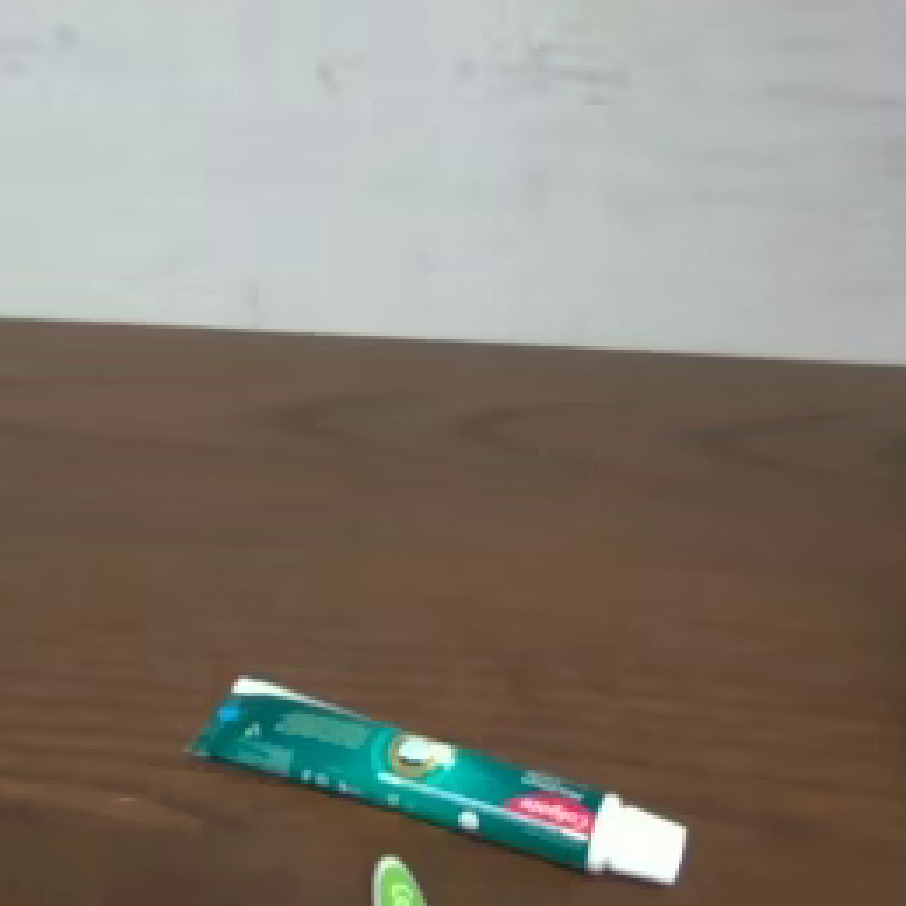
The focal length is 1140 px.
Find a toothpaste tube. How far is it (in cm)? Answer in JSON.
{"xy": [281, 736], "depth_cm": 33.4}
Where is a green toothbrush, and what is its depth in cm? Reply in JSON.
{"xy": [400, 900], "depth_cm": 28.0}
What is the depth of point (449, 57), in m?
0.542
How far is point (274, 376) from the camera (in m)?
0.566
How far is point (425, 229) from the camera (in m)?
0.586
